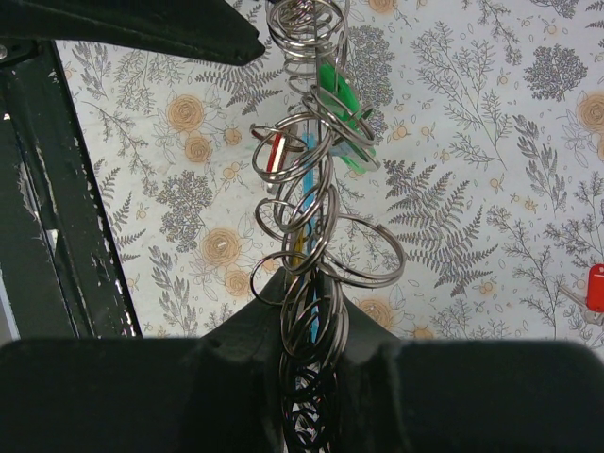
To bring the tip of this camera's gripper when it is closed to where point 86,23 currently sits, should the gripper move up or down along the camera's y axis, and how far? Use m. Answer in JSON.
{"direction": "up", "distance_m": 0.069}

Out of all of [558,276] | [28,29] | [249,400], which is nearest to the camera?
[249,400]

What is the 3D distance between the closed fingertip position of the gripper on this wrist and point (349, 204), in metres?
0.243

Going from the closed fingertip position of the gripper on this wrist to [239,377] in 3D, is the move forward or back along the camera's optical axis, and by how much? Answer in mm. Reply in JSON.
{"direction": "back", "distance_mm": 103}

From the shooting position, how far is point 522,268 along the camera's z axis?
0.376 m

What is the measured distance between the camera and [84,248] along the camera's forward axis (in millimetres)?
392

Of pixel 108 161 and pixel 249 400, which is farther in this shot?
pixel 108 161

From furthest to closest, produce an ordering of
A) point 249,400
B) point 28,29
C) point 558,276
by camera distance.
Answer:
point 558,276 → point 28,29 → point 249,400

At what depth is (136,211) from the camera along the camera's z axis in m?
0.392

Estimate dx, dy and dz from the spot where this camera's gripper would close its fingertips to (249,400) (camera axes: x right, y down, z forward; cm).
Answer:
(-0.8, 0.6, -9.5)

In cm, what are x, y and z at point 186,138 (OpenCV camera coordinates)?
(-12.6, -9.8, 39.1)

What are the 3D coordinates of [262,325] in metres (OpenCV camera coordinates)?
(-0.010, 0.022, 0.087)

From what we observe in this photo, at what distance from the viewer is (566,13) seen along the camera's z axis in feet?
1.241

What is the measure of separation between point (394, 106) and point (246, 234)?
0.669 feet

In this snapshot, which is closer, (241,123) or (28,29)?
(28,29)

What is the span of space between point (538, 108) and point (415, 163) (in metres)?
0.139

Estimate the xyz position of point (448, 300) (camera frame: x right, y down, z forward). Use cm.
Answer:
(14.7, 7.2, 37.8)

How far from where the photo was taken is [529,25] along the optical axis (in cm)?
37.9

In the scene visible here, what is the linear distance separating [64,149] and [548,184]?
51.2cm

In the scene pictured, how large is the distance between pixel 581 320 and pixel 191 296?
403 mm

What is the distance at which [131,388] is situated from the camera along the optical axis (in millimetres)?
32

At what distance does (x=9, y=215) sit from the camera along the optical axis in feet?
1.287

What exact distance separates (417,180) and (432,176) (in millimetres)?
16

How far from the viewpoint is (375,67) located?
0.385m

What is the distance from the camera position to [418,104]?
0.382m

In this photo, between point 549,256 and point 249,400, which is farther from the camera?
point 549,256

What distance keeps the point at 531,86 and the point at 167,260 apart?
1.381 feet
